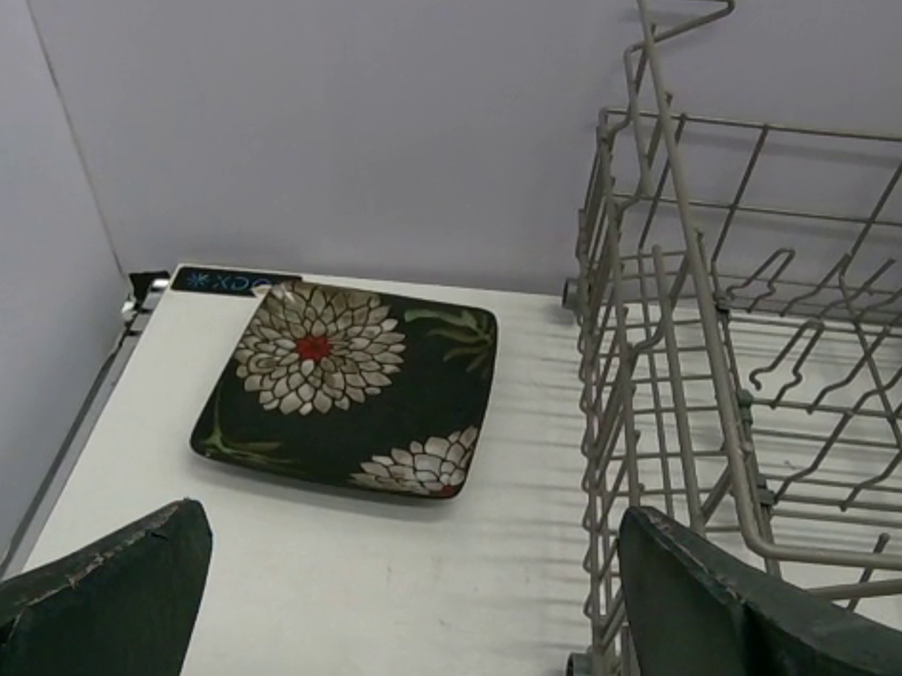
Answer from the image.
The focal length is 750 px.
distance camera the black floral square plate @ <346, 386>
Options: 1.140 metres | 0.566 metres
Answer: 0.566 metres
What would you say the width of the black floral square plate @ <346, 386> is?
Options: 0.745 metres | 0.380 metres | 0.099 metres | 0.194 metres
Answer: 0.194 metres
